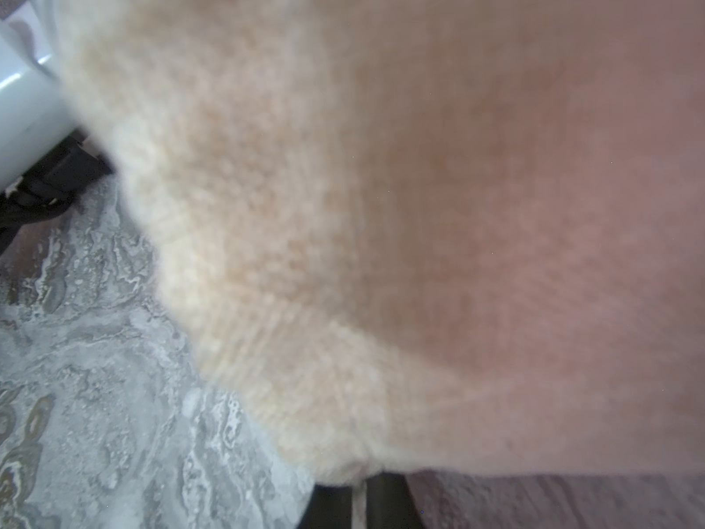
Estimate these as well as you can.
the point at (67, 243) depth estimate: 14 cm
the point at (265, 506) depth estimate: 10 cm
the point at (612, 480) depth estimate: 8 cm
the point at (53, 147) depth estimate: 12 cm
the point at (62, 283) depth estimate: 14 cm
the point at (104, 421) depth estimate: 12 cm
